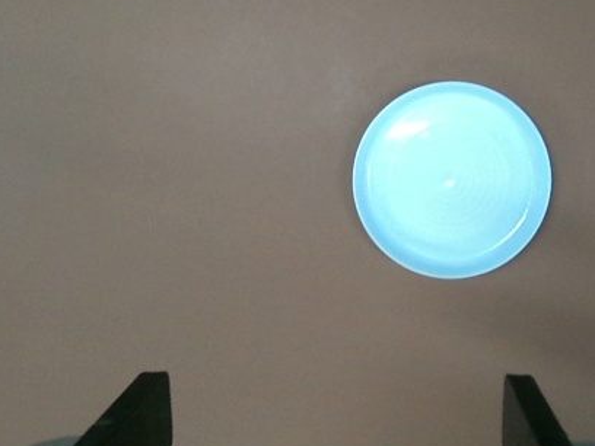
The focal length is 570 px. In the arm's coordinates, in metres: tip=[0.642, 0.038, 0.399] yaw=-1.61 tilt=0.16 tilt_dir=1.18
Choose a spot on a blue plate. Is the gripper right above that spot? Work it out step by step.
Blue plate: pixel (452, 180)
Where the gripper would land: (422, 242)
Offset right in the picture ≈ 0.030 m
Offset up in the picture ≈ 0.060 m
Picture right, in the arm's axes = (cos(yaw), sin(yaw)) = (cos(-1.61), sin(-1.61)) = (-0.039, -0.999)
Picture up, in the arm's axes = (-sin(yaw), cos(yaw)) = (0.999, -0.039)
Move = offset right × picture right + offset up × picture up = 0.030 × (-0.039, -0.999) + 0.060 × (0.999, -0.039) = (0.059, -0.032) m
Target = tip + move = (0.642, 0.038) + (0.059, -0.032) = (0.701, 0.006) m
Length of the move = √(0.059² + (-0.032)²) = 0.067 m
Lined up (within 0.02 m)? 0.067 ≥ 0.02, so no
